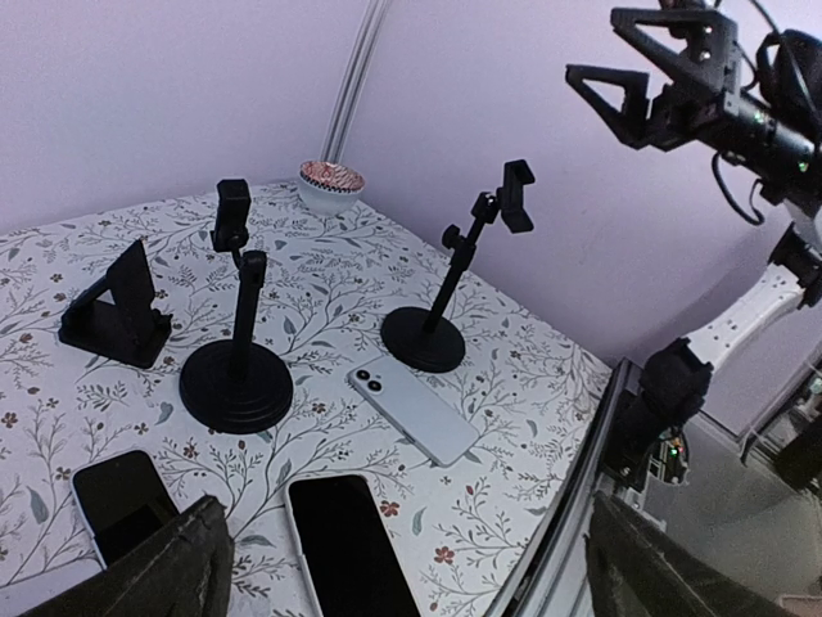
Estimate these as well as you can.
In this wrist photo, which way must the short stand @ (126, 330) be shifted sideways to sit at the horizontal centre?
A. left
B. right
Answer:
B.
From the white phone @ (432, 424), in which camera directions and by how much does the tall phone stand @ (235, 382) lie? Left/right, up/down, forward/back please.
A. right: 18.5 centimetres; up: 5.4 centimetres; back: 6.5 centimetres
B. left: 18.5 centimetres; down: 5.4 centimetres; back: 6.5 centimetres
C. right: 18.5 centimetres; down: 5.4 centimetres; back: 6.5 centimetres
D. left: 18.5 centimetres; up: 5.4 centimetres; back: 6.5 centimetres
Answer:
D.
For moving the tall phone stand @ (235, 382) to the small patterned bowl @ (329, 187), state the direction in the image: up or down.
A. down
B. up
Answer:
B.
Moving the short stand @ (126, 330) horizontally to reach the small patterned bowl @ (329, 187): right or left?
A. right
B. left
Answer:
A.
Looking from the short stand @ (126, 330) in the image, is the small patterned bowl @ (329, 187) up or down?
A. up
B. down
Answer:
A.
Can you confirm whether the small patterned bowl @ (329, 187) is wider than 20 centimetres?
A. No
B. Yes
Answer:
A.
